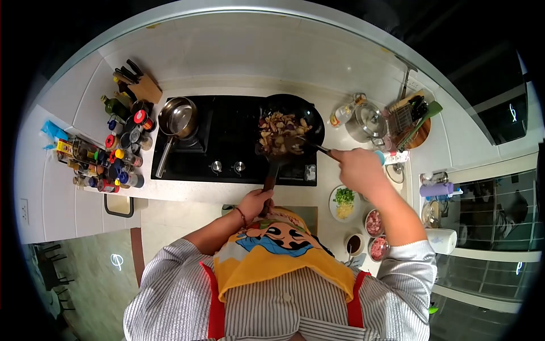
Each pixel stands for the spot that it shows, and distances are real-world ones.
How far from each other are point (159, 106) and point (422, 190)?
1557 mm

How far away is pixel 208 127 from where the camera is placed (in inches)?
28.14

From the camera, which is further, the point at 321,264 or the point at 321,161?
the point at 321,161

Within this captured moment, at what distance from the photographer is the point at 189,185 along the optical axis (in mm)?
697

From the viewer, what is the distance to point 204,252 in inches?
14.92

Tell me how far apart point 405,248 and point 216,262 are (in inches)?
14.83

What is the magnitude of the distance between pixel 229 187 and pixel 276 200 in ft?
0.755

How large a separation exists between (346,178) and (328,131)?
637 millimetres

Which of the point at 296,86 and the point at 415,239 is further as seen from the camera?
the point at 296,86

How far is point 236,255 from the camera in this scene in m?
0.287

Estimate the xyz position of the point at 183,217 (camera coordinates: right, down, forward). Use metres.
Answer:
(-0.905, 0.313, 1.390)

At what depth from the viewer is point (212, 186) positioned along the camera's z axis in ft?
2.330

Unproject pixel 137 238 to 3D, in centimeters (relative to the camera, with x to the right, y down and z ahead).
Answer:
(-145.8, 55.3, 122.7)

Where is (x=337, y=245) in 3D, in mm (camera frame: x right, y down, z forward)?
(264, 307, 792)

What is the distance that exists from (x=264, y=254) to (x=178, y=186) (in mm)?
617

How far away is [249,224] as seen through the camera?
480 millimetres

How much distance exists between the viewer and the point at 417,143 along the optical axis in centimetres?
76.8

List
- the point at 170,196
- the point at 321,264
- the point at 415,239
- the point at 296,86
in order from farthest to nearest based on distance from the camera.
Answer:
the point at 296,86 → the point at 170,196 → the point at 415,239 → the point at 321,264

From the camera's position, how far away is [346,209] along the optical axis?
810mm

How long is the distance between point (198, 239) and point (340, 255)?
0.671 m

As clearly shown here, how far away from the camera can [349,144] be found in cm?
91.8

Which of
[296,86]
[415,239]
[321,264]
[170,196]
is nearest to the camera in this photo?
[321,264]

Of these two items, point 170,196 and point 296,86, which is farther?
point 296,86
